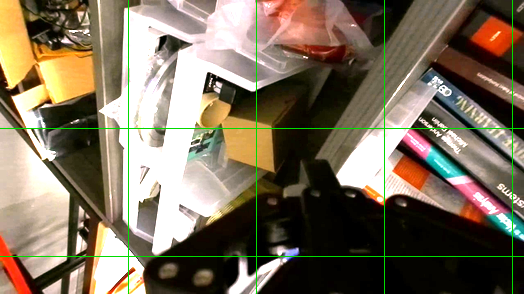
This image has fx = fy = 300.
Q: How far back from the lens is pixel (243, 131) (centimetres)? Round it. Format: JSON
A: {"result_cm": 50}
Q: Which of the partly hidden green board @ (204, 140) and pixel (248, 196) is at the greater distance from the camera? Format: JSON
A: {"result": "pixel (248, 196)"}
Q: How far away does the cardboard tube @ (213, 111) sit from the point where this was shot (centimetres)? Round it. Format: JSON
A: {"result_cm": 48}
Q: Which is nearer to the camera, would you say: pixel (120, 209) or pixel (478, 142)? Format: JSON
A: {"result": "pixel (478, 142)"}
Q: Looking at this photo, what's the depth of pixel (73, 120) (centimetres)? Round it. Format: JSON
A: {"result_cm": 80}
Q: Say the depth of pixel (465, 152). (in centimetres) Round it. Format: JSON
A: {"result_cm": 35}
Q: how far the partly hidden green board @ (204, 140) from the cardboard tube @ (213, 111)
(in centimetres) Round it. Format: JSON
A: {"result_cm": 7}
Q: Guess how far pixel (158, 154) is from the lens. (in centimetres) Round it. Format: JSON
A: {"result_cm": 54}
